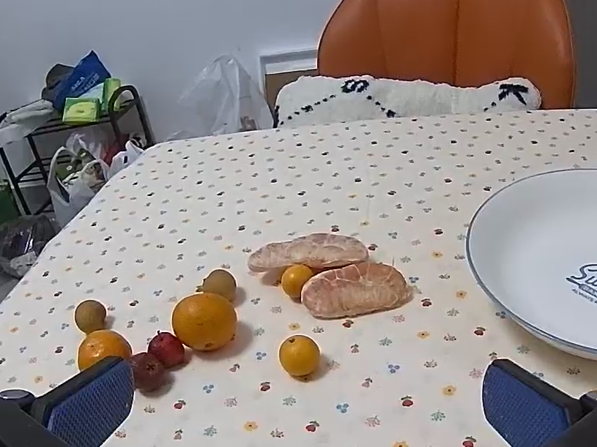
the smaller orange near (295, 277) depth value: 396mm
Distance (the smaller orange near (295, 277), the small orange fruit near (206, 317)): 75mm
the small orange fruit near (206, 317) width, estimated: 44mm
range to the small orange fruit near (206, 317): 353mm
